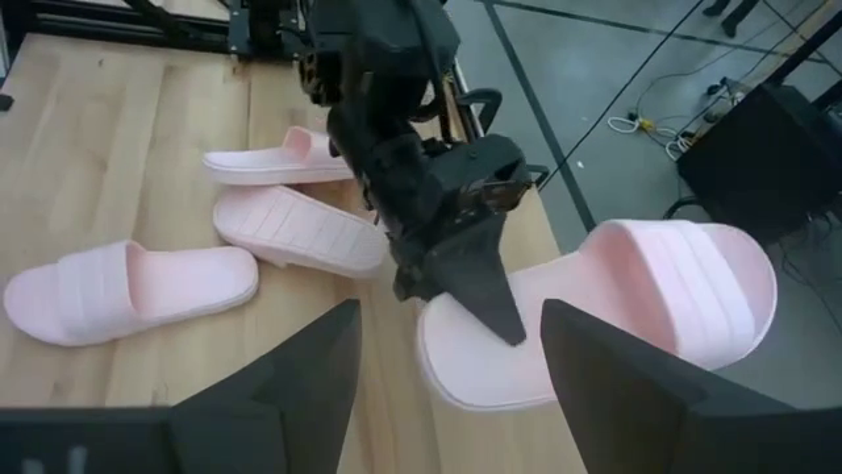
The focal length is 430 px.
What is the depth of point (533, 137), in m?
2.180
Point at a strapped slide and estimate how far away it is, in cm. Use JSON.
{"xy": [119, 290], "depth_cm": 44.9}
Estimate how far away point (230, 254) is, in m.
0.536
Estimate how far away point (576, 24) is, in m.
3.009
